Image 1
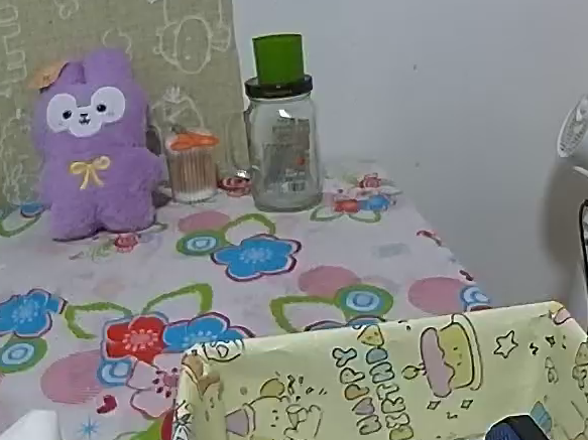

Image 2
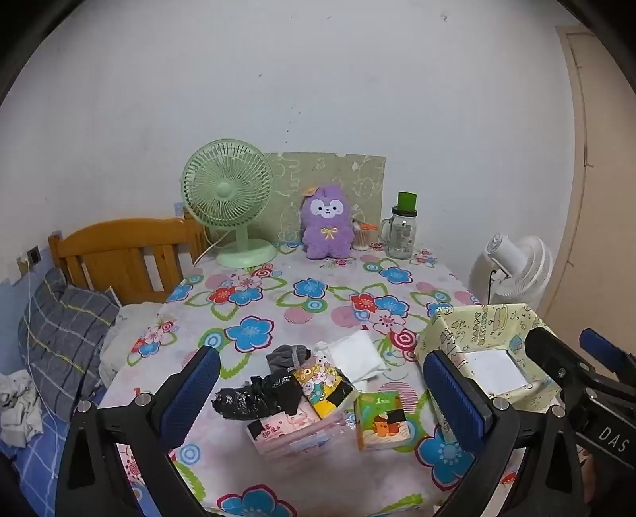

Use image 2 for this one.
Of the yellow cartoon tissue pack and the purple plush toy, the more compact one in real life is the yellow cartoon tissue pack.
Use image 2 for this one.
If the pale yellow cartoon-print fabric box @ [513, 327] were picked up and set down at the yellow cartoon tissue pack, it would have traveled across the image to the left.
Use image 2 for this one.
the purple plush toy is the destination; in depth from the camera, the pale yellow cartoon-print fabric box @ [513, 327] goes farther
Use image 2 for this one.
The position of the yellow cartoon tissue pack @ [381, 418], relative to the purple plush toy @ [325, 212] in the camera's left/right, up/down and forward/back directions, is 5.3 cm right, 33.2 cm down and 41.1 cm back.
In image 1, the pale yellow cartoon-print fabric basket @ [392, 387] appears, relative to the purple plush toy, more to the right.
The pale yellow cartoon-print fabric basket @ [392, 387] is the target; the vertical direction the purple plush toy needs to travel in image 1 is down.
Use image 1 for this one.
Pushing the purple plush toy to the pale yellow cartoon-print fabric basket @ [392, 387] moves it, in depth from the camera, closer
